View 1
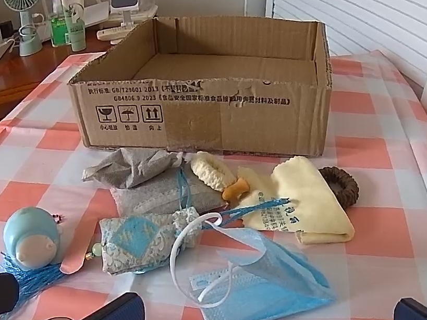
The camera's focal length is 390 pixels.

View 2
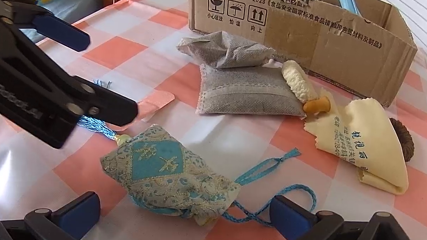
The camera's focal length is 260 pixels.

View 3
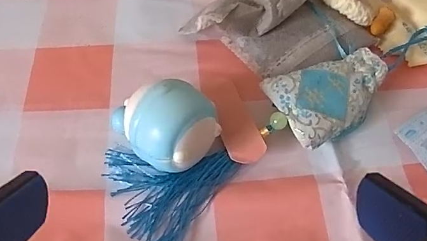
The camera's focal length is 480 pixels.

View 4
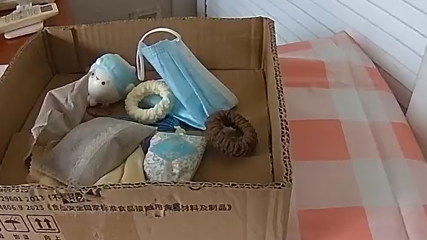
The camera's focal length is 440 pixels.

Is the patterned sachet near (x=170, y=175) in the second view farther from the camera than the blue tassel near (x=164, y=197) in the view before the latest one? No
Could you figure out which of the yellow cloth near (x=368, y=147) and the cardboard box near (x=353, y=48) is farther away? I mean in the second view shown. The cardboard box
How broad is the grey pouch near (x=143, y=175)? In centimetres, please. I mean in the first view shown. Approximately 3.3 centimetres
